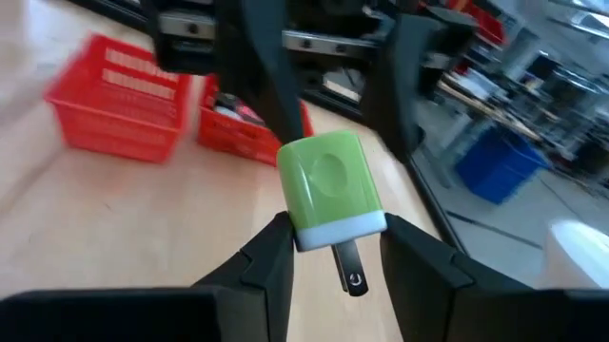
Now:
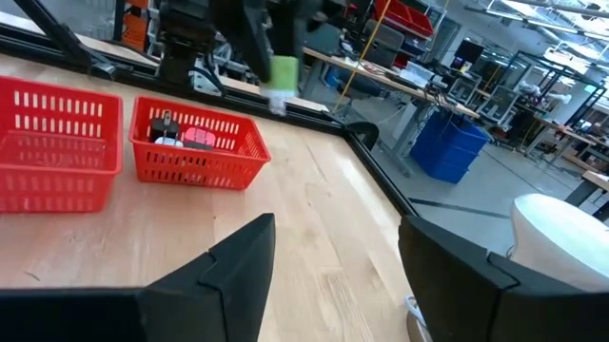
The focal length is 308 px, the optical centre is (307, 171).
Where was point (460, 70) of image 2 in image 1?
[526, 86]
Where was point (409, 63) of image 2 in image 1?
[472, 71]
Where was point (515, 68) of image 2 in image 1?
[594, 93]
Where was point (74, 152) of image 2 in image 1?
[149, 109]
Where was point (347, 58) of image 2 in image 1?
hidden
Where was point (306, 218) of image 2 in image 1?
hidden
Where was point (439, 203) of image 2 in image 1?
[475, 221]
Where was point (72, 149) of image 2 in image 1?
[148, 106]
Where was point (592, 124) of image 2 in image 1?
out of view
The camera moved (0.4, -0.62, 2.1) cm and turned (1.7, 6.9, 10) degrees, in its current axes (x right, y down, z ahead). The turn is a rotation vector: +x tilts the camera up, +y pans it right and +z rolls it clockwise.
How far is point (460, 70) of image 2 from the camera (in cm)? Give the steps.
Match in image 1: (526, 86)
Lens distortion: small
Corrected for the turn = (526, 86) rotated by (-1.7, -6.9, -10) degrees = (458, 71)
Disparity in x = 458 − 460 = -2 px, too small to triangulate
Estimated depth ≈ 450.8 cm
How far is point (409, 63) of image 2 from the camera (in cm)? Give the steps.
Match in image 1: (472, 71)
Lens distortion: small
Corrected for the turn = (472, 71) rotated by (-1.7, -6.9, -10) degrees = (408, 63)
Disparity in x = 408 − 409 = -1 px, too small to triangulate
Estimated depth ≈ 290.9 cm
